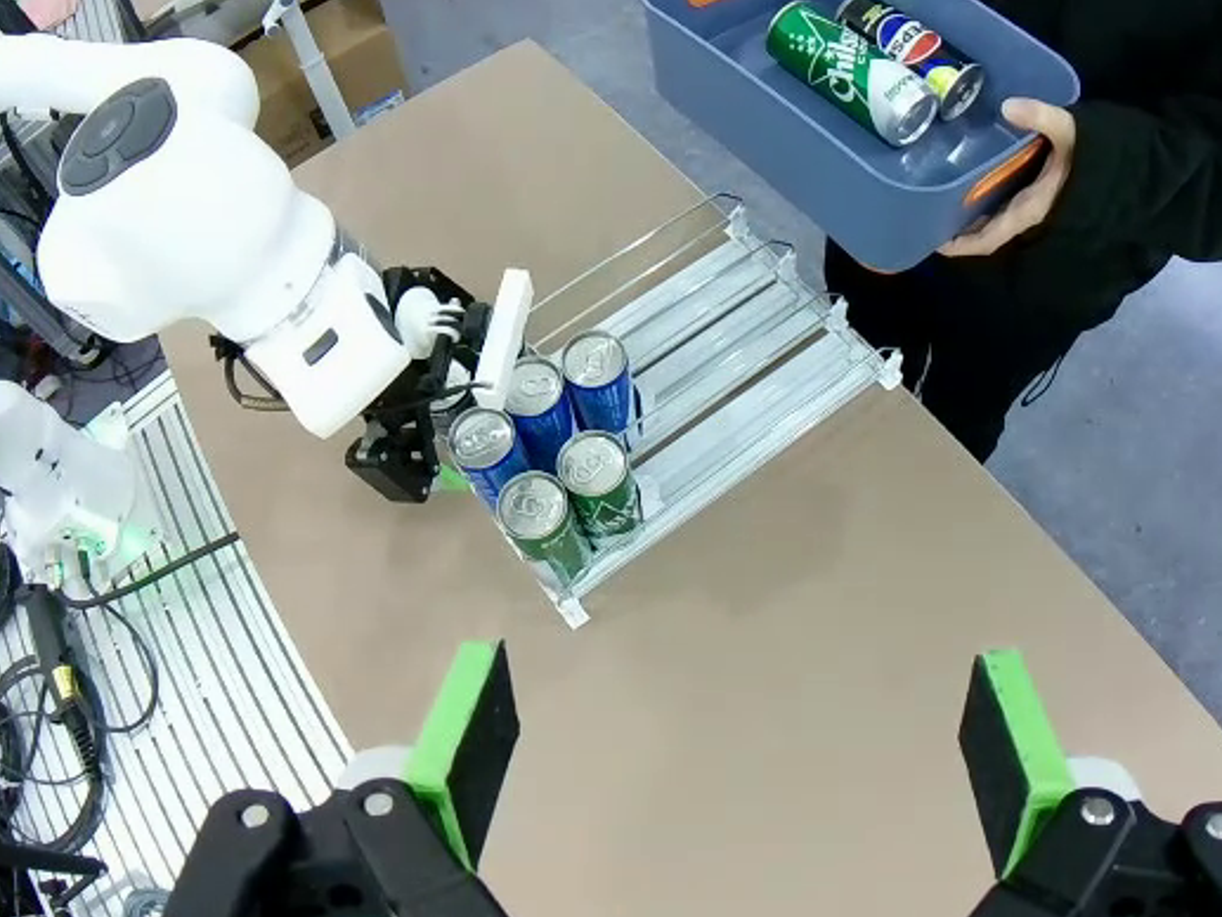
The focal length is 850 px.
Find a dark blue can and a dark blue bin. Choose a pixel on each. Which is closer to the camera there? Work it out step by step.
Dark blue can: pixel (596, 372), depth: about 64.3 cm
Dark blue bin: pixel (885, 202), depth: about 50.6 cm
Compare the depths: 50.6 < 64.3
Closer: dark blue bin
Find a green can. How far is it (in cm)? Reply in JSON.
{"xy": [823, 53], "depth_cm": 58.3}
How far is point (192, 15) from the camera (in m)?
1.85
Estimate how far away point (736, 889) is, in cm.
60.0
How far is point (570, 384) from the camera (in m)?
0.65
